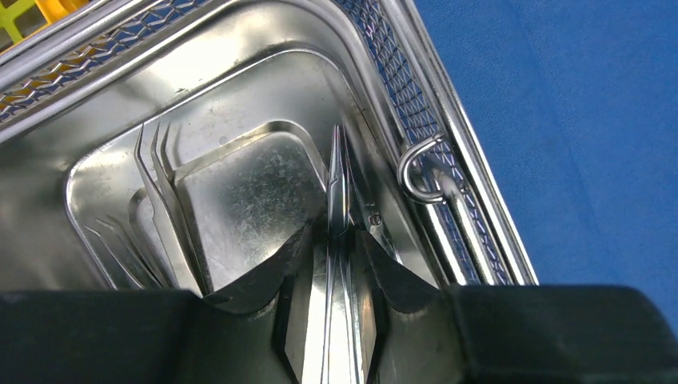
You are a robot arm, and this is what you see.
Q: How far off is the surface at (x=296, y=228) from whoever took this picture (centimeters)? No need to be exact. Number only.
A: 16
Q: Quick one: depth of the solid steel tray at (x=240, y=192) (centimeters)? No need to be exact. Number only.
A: 15
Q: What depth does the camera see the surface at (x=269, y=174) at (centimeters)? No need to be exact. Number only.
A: 15
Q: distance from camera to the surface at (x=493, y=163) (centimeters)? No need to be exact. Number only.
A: 15
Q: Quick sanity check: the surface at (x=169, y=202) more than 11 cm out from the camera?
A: yes
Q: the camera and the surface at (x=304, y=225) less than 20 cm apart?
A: yes
